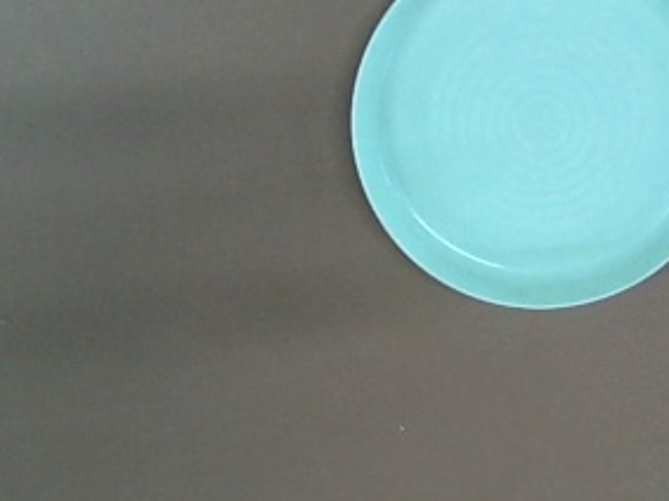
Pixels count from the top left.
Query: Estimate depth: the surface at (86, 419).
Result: 0.535 metres
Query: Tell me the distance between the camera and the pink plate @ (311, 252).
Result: not found
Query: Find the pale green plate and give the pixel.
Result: (544, 119)
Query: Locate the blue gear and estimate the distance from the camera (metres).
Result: no blue gear in view
